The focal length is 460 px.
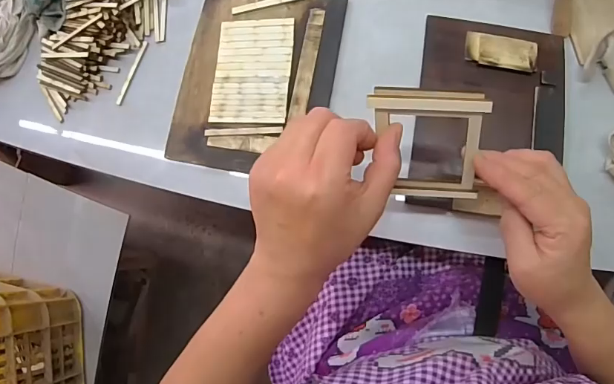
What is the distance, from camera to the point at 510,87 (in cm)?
39.5

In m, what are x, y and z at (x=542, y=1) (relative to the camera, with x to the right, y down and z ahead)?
(0.247, -0.192, 0.400)

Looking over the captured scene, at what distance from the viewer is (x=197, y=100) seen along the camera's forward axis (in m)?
0.452

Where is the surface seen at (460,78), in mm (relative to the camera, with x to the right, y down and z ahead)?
(146, -105, 406)

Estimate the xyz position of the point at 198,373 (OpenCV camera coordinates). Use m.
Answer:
(-0.082, 0.140, 0.323)

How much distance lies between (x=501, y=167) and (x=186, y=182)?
0.297 meters

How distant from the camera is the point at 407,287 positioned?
20.76 inches

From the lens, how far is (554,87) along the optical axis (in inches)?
15.07

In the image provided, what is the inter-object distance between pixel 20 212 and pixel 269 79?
2.042 ft

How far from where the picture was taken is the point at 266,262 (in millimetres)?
307

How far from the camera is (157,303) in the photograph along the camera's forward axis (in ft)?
3.668

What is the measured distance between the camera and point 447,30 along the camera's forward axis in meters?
0.411

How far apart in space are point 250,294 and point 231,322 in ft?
0.090

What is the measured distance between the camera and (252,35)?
448 mm

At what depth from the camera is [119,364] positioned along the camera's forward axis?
1.132m

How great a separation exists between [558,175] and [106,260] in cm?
67.4
